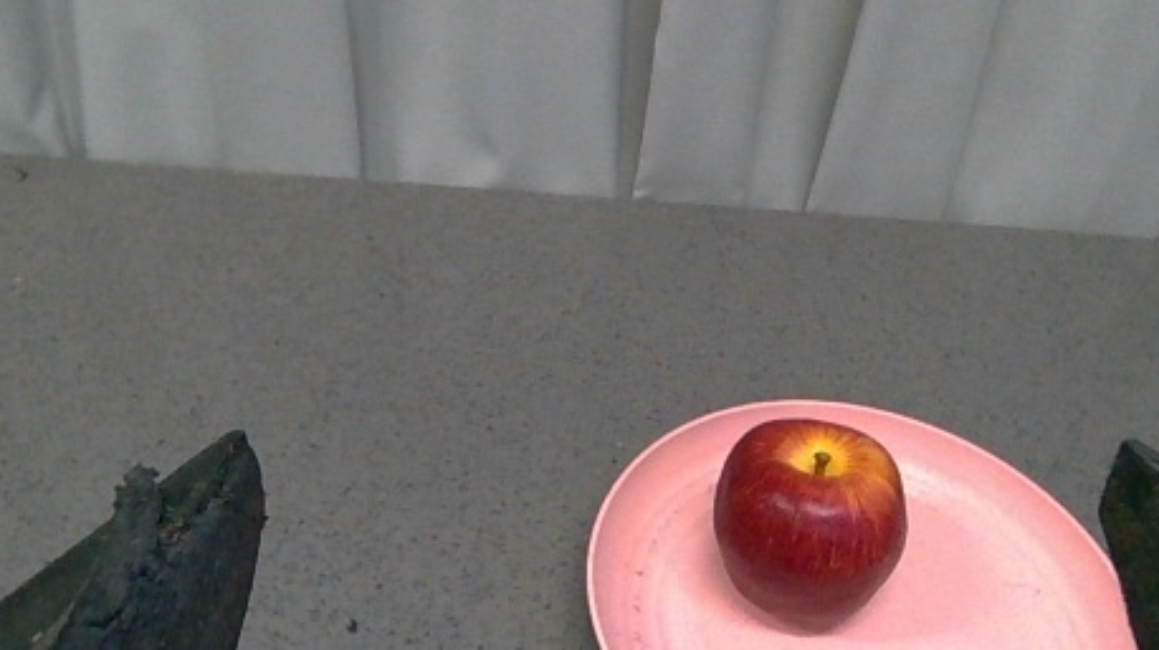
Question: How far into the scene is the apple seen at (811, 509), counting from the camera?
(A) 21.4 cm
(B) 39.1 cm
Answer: (B)

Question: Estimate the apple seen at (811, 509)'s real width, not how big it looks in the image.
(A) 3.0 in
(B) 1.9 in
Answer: (A)

